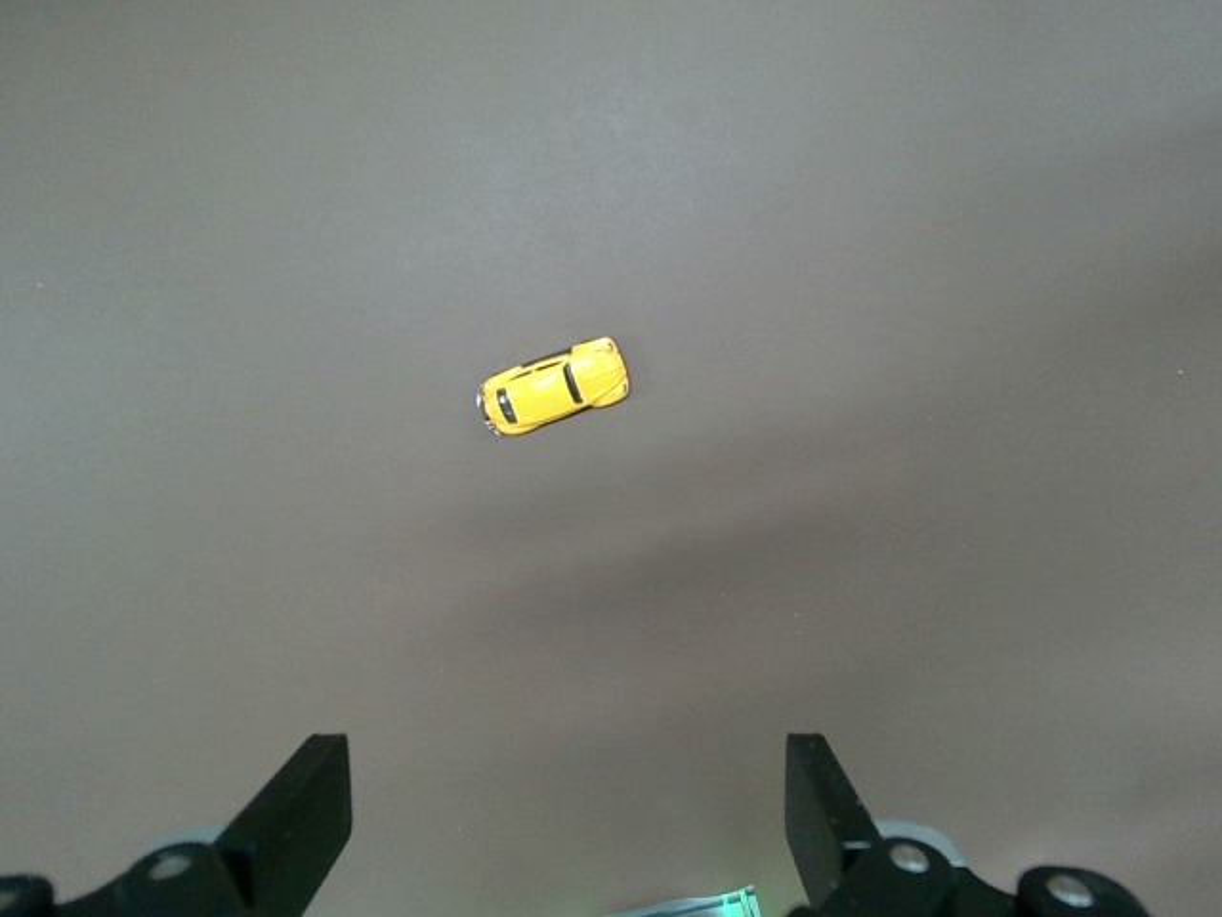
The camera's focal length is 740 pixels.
1. How wide does the hand have to open to take the car? Answer in cm.
4.5
2. Need depth of the car from the camera. Answer in cm.
51.9
